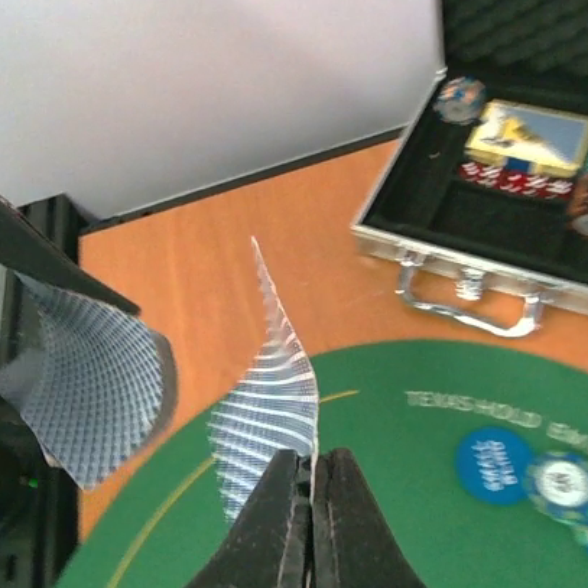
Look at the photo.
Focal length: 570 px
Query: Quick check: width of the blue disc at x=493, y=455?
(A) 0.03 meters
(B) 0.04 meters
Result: B
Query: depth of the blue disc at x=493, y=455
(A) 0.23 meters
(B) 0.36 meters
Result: B
